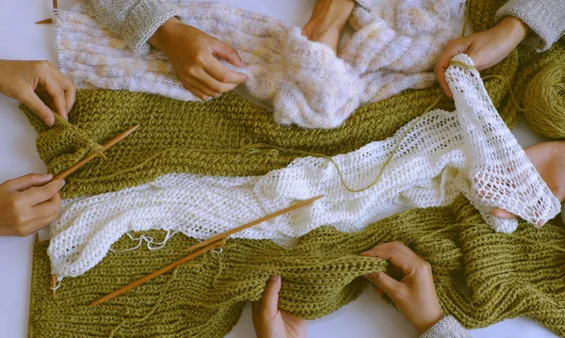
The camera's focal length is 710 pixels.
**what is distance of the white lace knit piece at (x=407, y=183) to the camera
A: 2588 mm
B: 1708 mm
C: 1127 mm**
C

